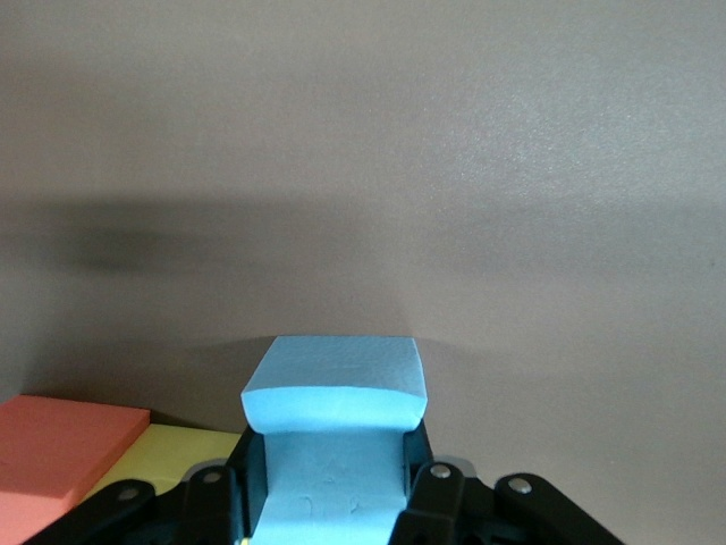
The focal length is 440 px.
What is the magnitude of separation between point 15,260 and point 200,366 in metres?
0.092

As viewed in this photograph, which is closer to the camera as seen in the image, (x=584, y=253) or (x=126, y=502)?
(x=126, y=502)

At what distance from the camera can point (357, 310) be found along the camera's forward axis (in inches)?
7.49

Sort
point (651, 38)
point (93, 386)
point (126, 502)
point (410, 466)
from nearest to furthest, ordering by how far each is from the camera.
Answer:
point (126, 502), point (410, 466), point (651, 38), point (93, 386)

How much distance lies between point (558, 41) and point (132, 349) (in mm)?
221

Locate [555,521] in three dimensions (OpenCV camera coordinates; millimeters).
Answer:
(41, 53, 94)

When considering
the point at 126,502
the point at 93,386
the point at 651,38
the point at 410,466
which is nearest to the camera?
the point at 126,502

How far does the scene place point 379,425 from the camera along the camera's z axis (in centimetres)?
13.8

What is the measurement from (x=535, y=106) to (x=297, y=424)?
150 millimetres

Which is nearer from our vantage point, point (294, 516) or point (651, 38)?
point (294, 516)

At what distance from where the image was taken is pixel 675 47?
0.171 metres

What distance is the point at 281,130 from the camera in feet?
0.582

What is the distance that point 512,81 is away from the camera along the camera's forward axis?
17.3 centimetres

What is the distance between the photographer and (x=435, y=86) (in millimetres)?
174

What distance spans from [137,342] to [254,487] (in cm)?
10.1

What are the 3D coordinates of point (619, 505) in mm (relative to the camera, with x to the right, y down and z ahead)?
(122, 111, 209)

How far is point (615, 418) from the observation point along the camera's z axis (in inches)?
7.88

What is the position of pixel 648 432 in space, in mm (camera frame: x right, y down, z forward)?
(131, 73, 201)

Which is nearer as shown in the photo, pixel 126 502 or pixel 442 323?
pixel 126 502

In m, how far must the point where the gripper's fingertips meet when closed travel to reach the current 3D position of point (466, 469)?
0.066

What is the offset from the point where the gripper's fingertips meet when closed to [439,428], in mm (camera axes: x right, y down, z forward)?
(45, 11, 38)

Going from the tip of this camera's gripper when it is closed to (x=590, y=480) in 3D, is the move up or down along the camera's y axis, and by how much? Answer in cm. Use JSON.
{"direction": "down", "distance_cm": 3.8}

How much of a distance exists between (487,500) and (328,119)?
0.144 m

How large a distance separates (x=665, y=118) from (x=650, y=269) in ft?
0.203

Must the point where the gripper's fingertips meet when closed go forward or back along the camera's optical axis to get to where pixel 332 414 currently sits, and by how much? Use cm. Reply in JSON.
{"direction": "back", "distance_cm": 2.7}

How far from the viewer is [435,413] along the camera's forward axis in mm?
200

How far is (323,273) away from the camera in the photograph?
0.615ft
